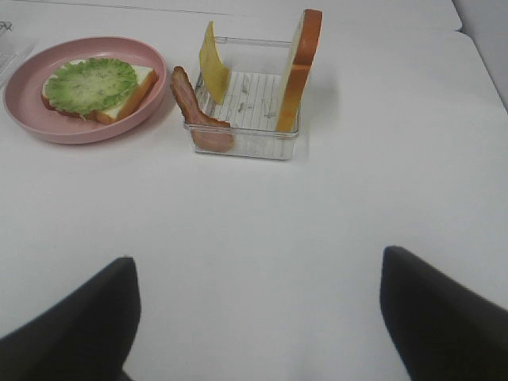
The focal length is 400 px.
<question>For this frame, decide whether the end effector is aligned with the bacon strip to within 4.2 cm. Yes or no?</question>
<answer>No</answer>
